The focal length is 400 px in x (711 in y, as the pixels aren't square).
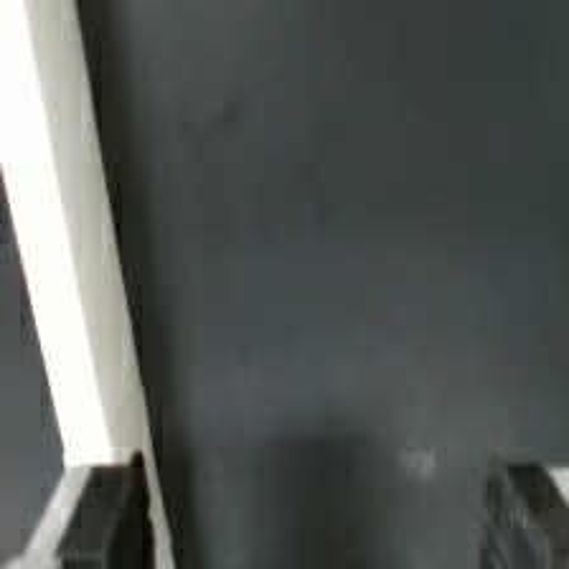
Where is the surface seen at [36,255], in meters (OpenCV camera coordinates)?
(-0.098, -0.005, 0.156)

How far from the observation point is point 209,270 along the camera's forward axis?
0.177 metres

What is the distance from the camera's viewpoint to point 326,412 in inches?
7.21

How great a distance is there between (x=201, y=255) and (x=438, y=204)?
0.326 feet

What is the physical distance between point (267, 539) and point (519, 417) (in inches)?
4.70

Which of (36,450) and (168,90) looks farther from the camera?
(36,450)

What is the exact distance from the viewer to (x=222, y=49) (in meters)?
0.159

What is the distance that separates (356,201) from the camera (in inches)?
6.43

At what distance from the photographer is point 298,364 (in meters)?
0.180

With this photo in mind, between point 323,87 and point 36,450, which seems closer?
point 323,87

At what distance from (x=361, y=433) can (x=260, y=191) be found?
7.7 centimetres

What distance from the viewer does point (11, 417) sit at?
207 millimetres

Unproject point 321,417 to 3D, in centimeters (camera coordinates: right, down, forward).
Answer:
(1.5, 3.6, 18.4)

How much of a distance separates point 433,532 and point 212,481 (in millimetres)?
106

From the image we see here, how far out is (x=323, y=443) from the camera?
186 millimetres

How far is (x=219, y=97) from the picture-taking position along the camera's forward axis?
0.162 meters

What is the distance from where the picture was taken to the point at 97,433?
168mm

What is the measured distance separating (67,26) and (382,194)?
0.426 ft

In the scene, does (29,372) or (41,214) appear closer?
(41,214)

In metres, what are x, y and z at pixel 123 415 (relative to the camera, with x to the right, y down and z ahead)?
(-0.073, 0.034, 0.179)

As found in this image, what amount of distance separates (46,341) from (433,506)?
17.1 centimetres
